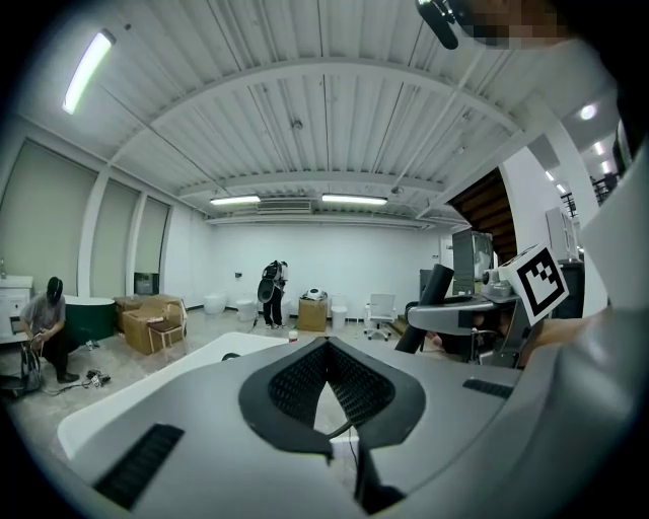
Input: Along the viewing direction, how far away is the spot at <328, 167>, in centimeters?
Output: Around 229.8 cm
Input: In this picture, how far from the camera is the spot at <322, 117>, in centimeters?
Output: Around 137.0 cm
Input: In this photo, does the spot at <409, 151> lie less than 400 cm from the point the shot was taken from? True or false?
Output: True
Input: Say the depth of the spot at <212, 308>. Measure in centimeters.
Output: Around 323.0 cm
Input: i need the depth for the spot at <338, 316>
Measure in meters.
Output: Around 3.140 m
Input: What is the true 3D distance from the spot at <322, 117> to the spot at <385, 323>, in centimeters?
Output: Around 396.9 cm
